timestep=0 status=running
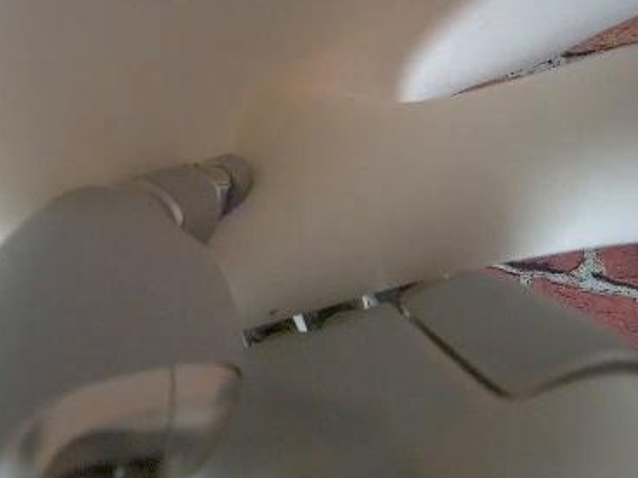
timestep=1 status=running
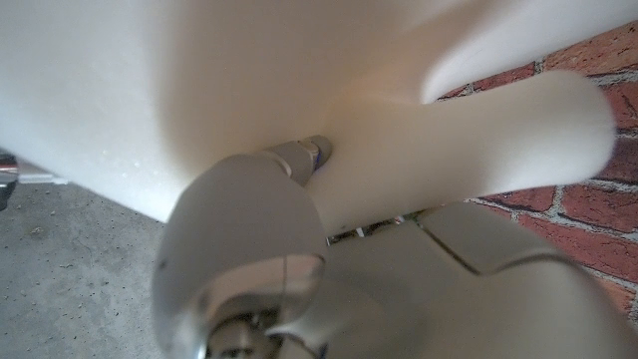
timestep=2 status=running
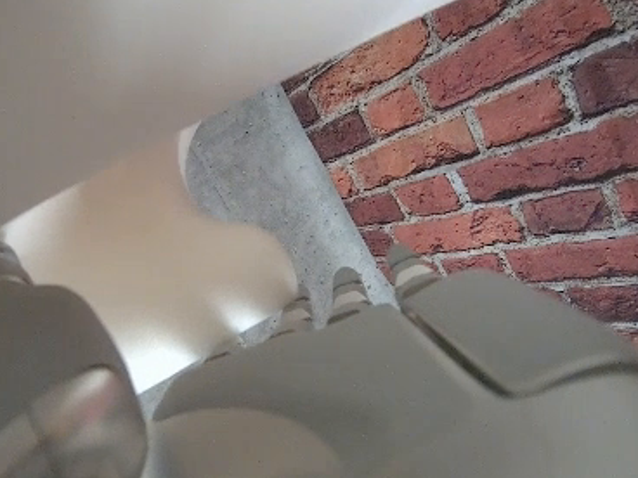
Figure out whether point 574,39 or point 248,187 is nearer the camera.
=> Point 574,39.
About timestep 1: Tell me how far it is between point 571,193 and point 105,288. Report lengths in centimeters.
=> 96.0 cm.
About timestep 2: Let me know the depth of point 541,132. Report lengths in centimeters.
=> 54.0 cm.
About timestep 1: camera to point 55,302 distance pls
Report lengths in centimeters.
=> 52.6 cm.
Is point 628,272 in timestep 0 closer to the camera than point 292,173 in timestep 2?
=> Yep.
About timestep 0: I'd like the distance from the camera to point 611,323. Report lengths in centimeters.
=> 49.0 cm.
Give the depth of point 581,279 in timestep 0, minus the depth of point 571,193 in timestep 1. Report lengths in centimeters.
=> 13.3 cm.
